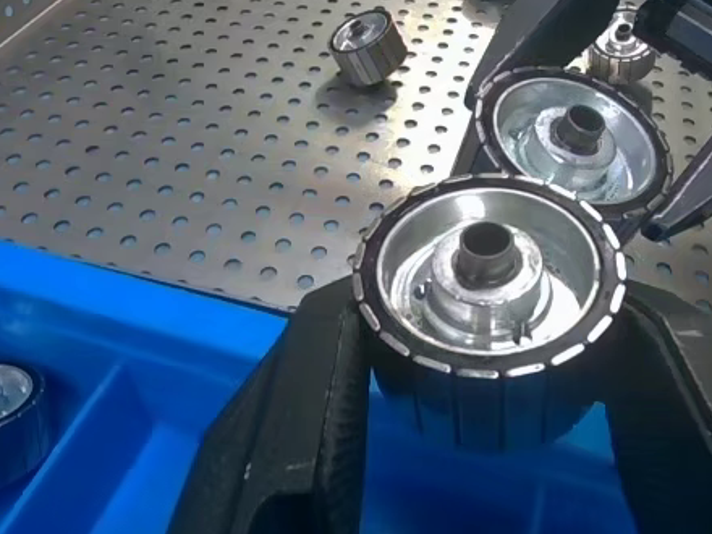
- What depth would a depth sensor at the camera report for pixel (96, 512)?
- 18.0 centimetres
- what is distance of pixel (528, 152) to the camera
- 12.0 centimetres
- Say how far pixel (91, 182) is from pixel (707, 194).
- 26.1 centimetres
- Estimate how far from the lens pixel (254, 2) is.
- 40.3 centimetres
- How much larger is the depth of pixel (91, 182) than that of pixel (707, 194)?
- 18.2 centimetres
